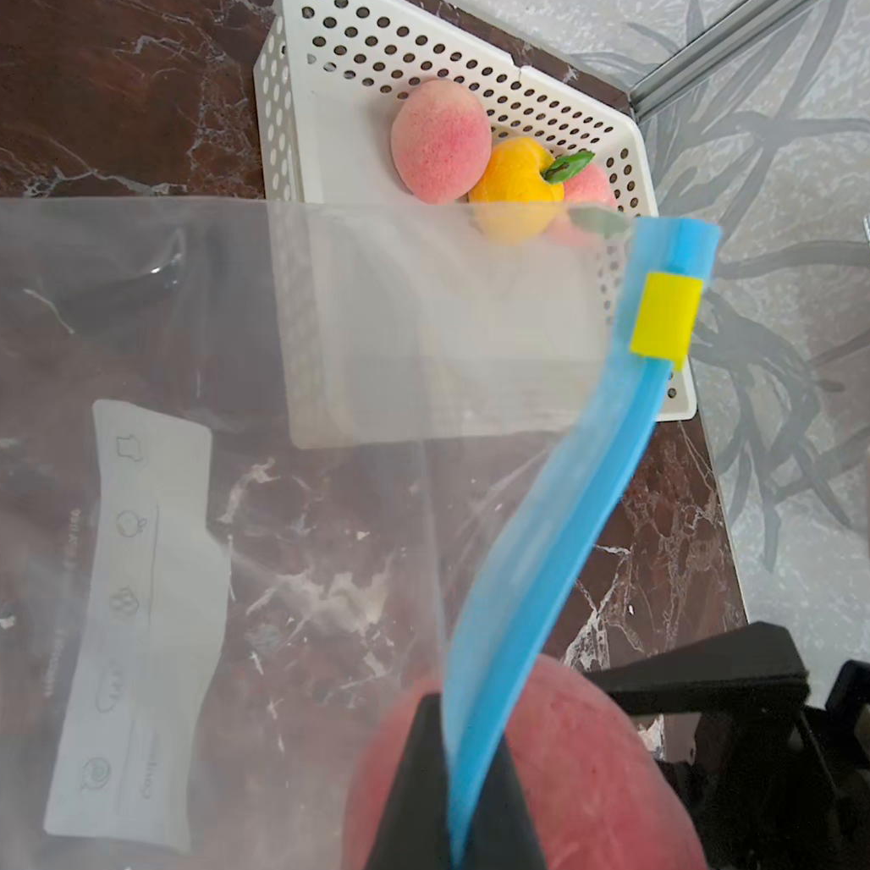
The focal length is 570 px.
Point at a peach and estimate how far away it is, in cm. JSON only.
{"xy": [441, 124], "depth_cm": 38.6}
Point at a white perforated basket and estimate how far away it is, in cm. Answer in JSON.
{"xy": [351, 47], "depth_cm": 37.1}
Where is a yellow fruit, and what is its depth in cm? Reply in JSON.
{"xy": [509, 184], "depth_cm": 43.0}
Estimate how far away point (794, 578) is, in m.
0.66
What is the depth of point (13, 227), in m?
0.27
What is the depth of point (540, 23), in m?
0.62
